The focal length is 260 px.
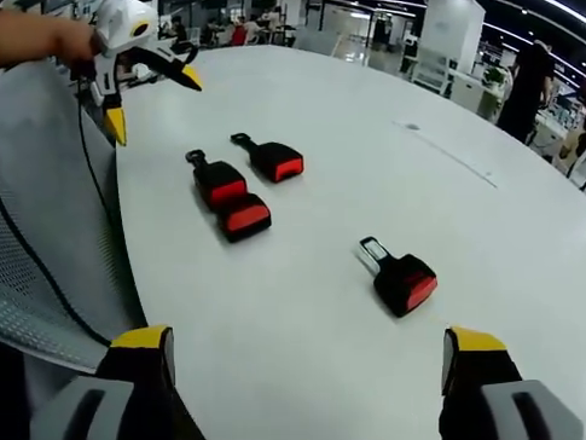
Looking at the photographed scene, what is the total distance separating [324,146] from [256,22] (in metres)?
4.785

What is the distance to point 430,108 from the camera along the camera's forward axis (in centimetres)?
81.8

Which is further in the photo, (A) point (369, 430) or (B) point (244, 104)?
(B) point (244, 104)

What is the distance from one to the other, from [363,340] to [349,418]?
7.2cm

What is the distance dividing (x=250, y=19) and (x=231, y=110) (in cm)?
489.7

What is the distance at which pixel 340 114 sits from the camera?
59.5 centimetres

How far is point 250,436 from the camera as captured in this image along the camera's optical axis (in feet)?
0.439

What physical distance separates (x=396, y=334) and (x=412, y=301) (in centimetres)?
3.4

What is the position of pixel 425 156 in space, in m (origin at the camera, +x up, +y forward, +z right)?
(0.140, 0.494, 0.288)

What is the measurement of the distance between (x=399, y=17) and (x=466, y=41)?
148.1 centimetres

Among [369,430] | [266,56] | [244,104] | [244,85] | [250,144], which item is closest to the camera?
[369,430]

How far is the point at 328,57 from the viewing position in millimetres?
1278

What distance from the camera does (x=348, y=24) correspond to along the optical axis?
395.0 centimetres

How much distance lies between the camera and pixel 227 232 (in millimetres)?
256

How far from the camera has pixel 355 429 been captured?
0.142 m

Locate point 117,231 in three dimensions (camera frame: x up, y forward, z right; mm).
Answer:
(-14, 280, -230)

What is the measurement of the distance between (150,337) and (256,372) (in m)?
0.115

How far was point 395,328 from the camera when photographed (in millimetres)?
210

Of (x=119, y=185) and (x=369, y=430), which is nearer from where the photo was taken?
(x=369, y=430)

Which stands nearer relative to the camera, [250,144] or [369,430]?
[369,430]

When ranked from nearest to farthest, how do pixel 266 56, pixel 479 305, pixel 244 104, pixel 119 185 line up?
1. pixel 479 305
2. pixel 119 185
3. pixel 244 104
4. pixel 266 56

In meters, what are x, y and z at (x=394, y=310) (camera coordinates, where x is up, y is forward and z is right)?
(-0.085, 0.219, 0.096)

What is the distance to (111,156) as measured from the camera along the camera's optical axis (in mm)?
393
